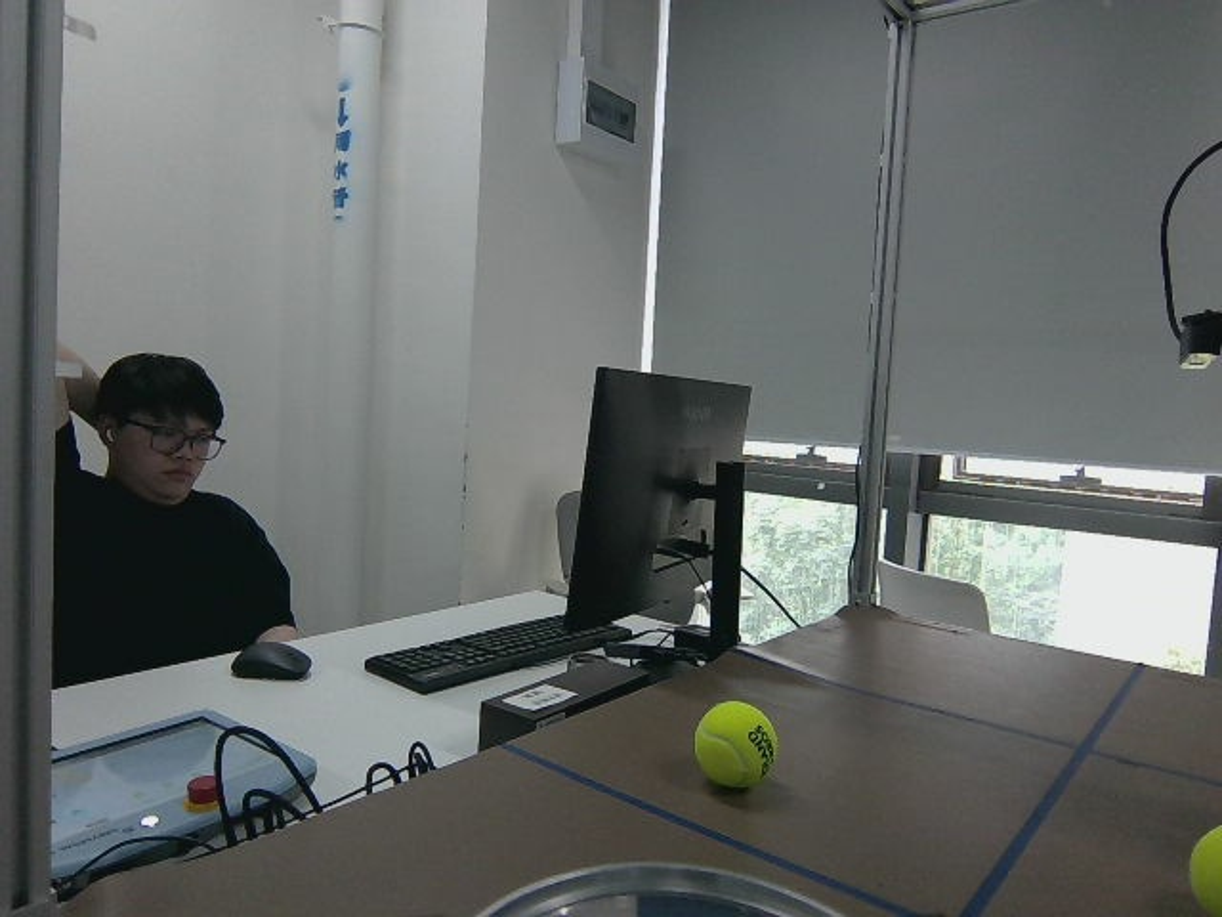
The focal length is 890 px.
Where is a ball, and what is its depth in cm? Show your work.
Pixel: (736, 736)
Endpoints: (737, 702), (737, 788)
Span in the image = 788 - 702 = 86 px
True span ≈ 6.7 cm
Depth = focal length * true span / span in the image = 890 * 6.7 / 86 = 69.3 cm
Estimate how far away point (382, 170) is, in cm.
257.7
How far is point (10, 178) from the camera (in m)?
0.439
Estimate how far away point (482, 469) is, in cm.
247.1
